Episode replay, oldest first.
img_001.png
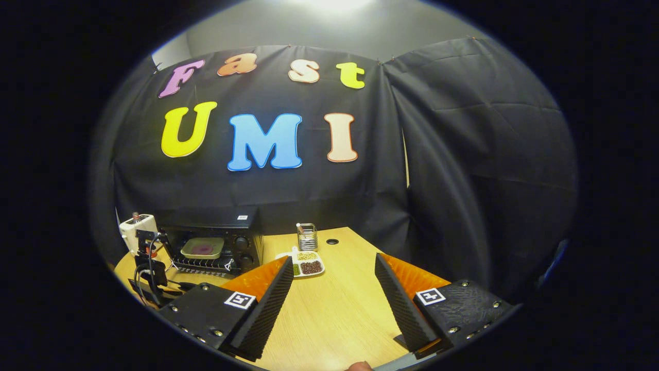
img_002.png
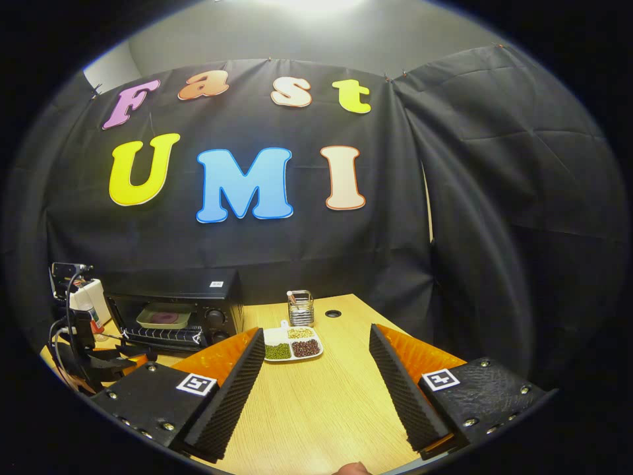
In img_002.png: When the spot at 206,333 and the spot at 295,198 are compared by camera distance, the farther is the spot at 295,198.
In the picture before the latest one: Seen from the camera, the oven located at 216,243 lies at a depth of 0.40 m.
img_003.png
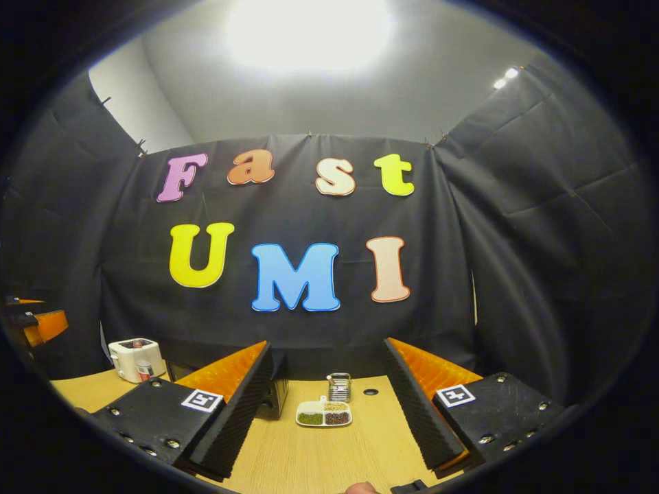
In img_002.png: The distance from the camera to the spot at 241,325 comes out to 0.49 m.
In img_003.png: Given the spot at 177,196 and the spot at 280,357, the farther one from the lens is the spot at 177,196.
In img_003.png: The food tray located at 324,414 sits 0.44 m from the camera.
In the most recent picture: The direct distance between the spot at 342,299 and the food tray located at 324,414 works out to 0.45 m.
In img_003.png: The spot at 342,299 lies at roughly 0.76 m from the camera.
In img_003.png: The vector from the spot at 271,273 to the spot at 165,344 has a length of 0.62 m.
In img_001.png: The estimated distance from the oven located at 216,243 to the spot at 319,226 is 0.46 m.
